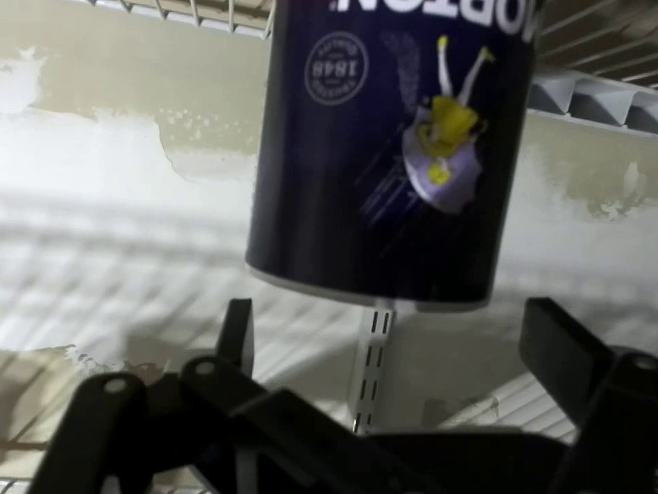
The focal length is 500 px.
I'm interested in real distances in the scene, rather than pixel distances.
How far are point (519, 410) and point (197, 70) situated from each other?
45.3 cm

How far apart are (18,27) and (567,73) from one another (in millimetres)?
405

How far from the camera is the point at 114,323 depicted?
42.9 cm

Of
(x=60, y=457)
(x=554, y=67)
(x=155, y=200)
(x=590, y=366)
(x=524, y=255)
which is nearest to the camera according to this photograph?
(x=60, y=457)

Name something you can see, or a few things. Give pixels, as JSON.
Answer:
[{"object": "salt cellar", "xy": [389, 158]}]

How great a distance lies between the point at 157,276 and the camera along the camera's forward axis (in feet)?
1.408

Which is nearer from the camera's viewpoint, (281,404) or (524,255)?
(281,404)

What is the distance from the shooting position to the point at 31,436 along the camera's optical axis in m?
0.433

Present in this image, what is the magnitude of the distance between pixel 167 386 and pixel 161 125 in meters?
0.338

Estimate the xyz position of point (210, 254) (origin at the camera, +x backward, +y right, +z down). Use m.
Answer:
(-0.436, -0.105, 0.006)

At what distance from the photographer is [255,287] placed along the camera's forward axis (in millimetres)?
451

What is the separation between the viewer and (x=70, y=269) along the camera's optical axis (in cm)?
41.3

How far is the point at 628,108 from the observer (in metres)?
0.398

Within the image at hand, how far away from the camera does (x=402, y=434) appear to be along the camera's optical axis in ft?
0.317

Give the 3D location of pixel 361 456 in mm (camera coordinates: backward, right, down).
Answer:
(-79, 5, 33)

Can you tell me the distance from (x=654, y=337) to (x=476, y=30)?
526 mm

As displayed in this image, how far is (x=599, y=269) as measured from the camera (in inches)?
20.26

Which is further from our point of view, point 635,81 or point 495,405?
point 495,405
